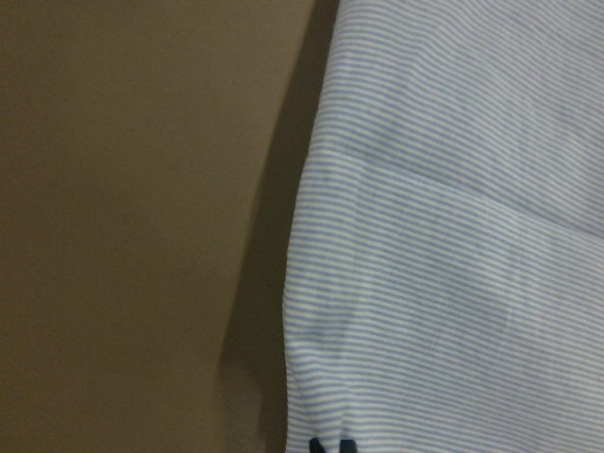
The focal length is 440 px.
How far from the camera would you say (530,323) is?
0.184 m

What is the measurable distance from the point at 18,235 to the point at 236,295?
0.078 m

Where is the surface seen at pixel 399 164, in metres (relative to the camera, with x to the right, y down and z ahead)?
(0.037, -0.025, 0.167)

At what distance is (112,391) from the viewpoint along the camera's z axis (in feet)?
0.515

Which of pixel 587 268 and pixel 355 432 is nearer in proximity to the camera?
pixel 355 432

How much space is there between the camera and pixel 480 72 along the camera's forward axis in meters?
0.183

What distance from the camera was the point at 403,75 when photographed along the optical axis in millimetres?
167

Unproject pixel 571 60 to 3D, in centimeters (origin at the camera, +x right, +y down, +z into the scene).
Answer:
(12.3, -7.7, 20.0)

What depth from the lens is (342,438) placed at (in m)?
0.151

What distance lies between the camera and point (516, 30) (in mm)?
191

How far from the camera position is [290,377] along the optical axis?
154 mm

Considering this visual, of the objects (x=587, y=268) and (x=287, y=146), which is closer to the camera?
(x=287, y=146)

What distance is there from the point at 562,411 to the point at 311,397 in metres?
0.118

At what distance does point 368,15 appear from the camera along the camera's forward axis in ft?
0.536

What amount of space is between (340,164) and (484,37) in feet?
0.295

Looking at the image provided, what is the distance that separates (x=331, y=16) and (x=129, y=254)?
123 mm

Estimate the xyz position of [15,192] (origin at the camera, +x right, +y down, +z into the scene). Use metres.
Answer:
(-0.099, -0.012, 0.151)

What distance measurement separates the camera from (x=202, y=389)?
0.164m

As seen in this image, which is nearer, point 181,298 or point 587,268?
point 181,298

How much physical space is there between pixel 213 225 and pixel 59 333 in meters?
0.065

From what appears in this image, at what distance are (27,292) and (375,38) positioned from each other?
154 millimetres
